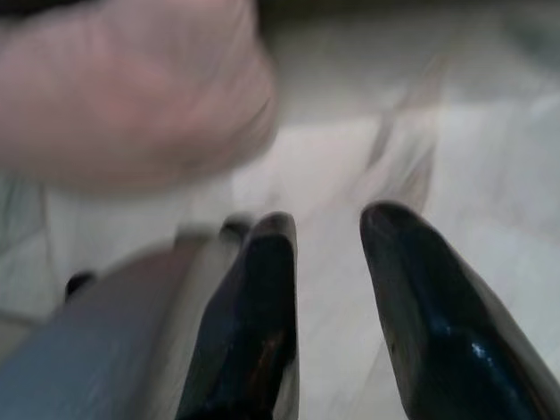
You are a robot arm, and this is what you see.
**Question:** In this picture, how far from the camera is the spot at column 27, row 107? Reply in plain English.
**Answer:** Depth: 35.0 centimeters.

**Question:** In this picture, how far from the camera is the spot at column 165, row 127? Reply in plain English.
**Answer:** Depth: 44.2 centimeters.

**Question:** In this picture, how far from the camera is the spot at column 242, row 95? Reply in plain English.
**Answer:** Depth: 50.1 centimeters.

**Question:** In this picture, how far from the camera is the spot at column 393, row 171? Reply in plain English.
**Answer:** Depth: 63.1 centimeters.

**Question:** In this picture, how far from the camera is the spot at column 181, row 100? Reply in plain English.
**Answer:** Depth: 40.7 centimeters.

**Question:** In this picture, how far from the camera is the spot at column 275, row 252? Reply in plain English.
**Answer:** Depth: 6.9 centimeters.

